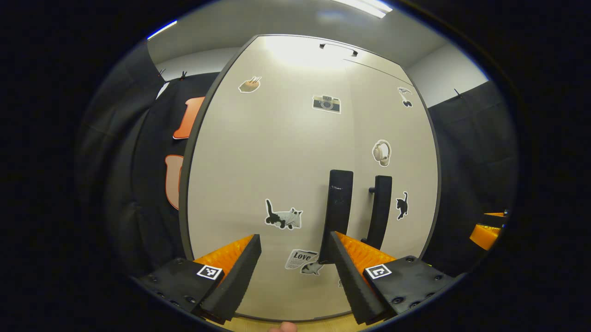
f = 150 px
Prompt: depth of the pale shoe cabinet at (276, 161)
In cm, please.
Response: 20.7cm.

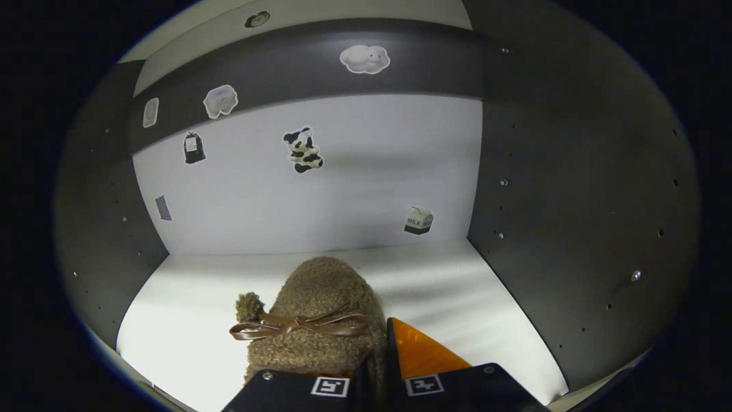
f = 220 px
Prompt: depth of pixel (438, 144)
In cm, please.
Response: 23.3cm.

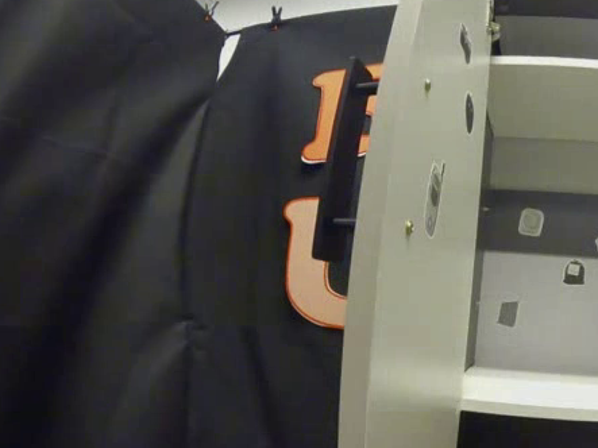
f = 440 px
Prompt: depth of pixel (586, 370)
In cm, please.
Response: 55.7cm.

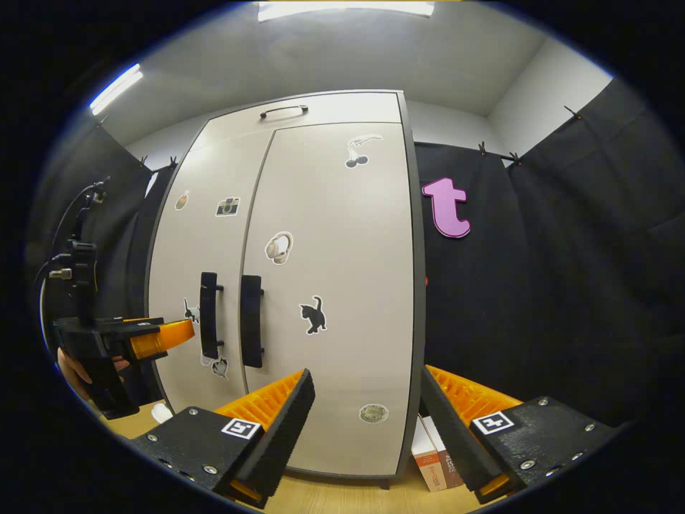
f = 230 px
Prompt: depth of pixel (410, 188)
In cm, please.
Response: 30.5cm.

